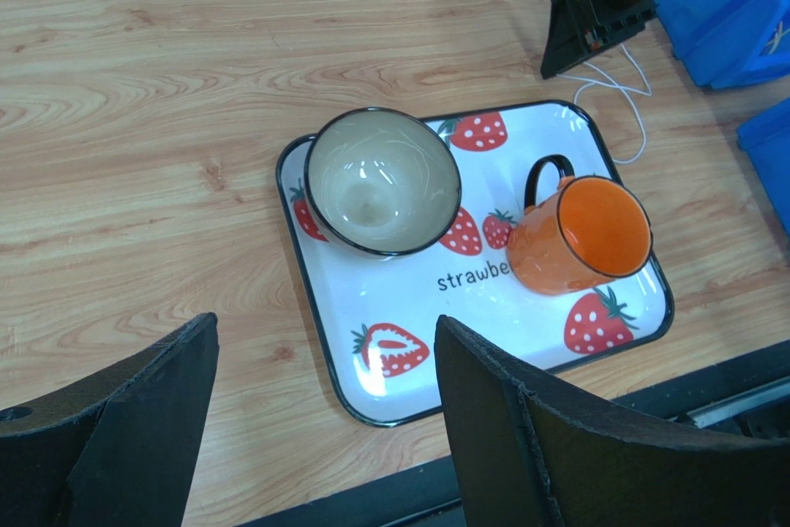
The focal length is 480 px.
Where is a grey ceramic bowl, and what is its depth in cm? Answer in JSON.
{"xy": [382, 169], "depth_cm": 43.0}
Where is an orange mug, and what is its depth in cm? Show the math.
Position in the image: (593, 217)
Opposite edges: (564, 293), (601, 177)
Size in pixels = √((601 - 564)² + (293 - 177)²) = 122 px
Physical size ≈ 10.3 cm
Distance from the camera = focal length · physical size / size in pixels = 480 · 10.3 / 122 = 40.5 cm
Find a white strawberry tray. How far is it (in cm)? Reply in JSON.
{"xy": [378, 301], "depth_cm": 41.9}
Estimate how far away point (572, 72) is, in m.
0.55
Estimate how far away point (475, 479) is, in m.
0.11
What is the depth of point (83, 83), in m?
0.43
